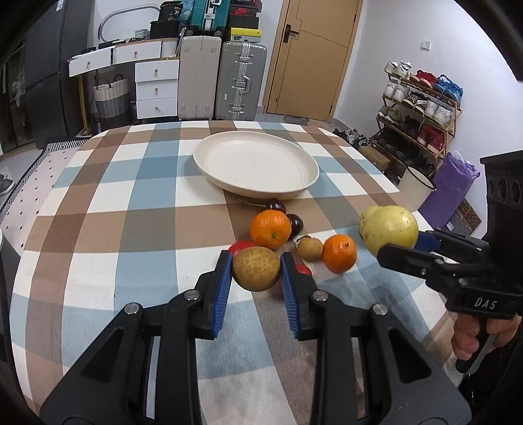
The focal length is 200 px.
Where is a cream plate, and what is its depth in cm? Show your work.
Pixel: (251, 164)
Endpoints: (194, 153), (318, 176)
Apparent span = √((318 - 194)² + (176 - 153)²) = 126 px
True span ≈ 22.6 cm
Distance from the camera = focal length · true span / apparent span = 200 · 22.6 / 126 = 35.9 cm
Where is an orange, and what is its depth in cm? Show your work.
Pixel: (271, 228)
Endpoints: (251, 223), (290, 234)
Apparent span = √((290 - 251)² + (234 - 223)²) = 41 px
True span ≈ 4.8 cm
Distance from the camera = focal length · true span / apparent span = 200 · 4.8 / 41 = 23.4 cm
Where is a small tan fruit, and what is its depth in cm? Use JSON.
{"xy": [255, 266], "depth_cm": 11.2}
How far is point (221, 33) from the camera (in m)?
1.168
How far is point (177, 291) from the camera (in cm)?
18.7
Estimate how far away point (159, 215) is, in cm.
25.8
